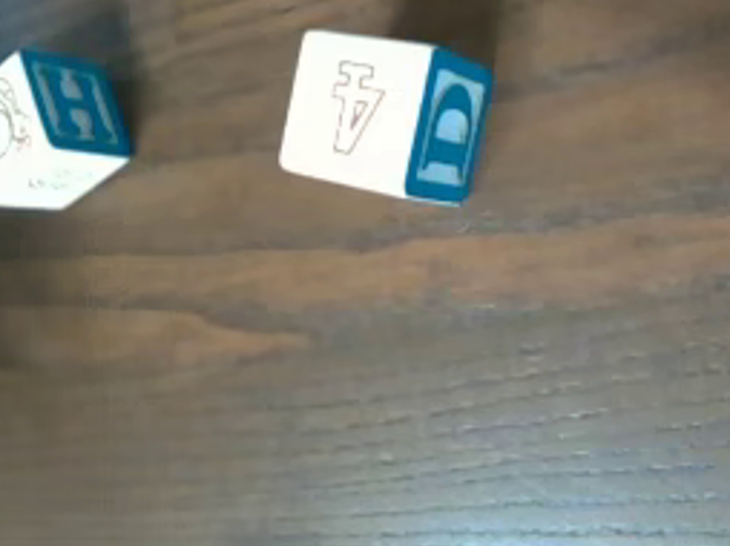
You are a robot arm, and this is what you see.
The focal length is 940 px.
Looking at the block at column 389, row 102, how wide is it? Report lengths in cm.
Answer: about 2.9 centimeters
